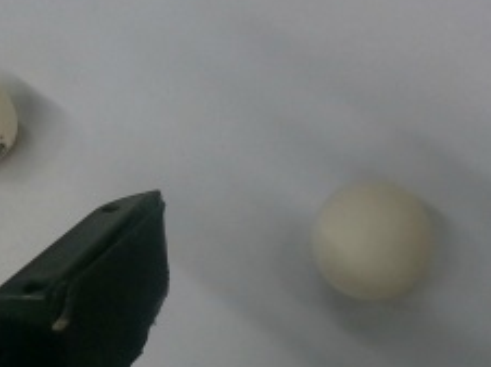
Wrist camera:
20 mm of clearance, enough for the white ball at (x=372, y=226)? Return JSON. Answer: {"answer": false}
